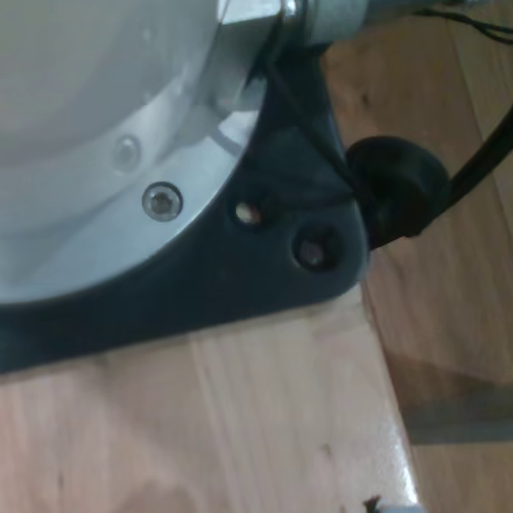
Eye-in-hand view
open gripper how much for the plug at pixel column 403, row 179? 2.0 cm
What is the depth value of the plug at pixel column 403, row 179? 19.2 cm
